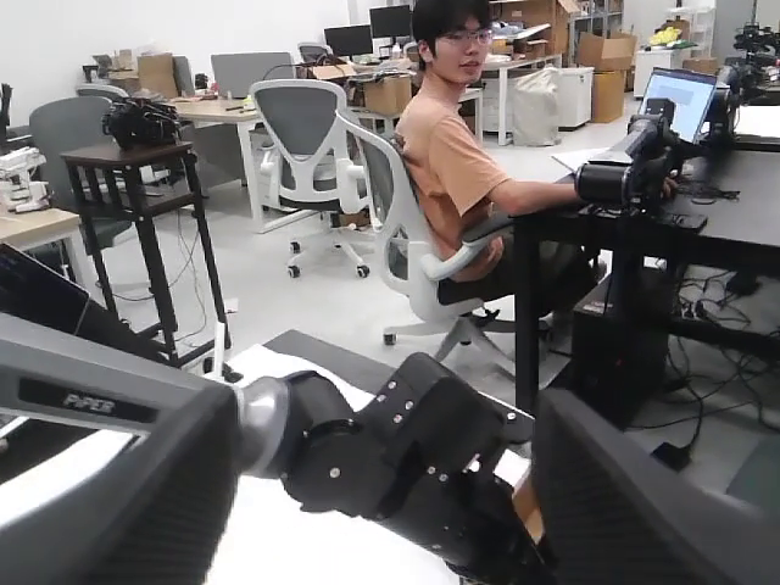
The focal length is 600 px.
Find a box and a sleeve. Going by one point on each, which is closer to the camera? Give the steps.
Box: at (607, 84), depth ≈ 595.7 cm
Sleeve: at (467, 173), depth ≈ 154.0 cm
Compare the depths: 154.0 < 595.7
Answer: sleeve
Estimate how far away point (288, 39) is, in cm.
598.5
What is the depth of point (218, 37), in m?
5.396
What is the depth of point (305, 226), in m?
3.891
